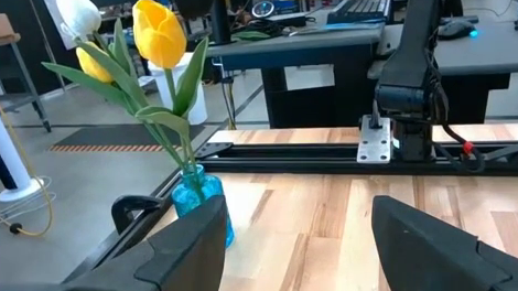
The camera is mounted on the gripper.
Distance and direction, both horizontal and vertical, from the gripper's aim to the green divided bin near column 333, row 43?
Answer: I can't answer that: there isn't a green divided bin in the photo.
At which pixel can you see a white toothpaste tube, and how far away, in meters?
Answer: I'd need a view that shows the white toothpaste tube, and this one doesn't.
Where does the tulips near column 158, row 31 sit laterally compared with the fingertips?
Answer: That's 0.08 m left.
